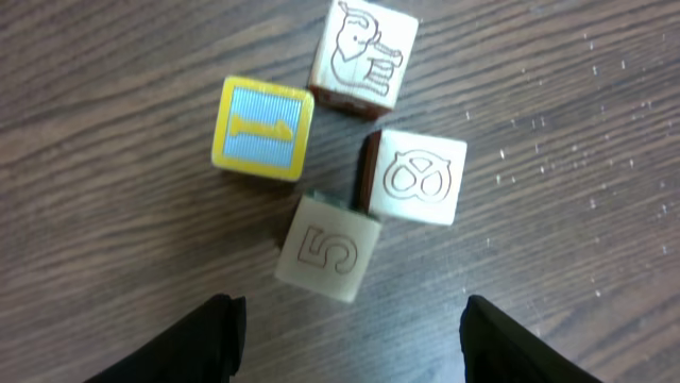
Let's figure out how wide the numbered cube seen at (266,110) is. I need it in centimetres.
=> 3.0
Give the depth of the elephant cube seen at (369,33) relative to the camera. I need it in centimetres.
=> 11.1
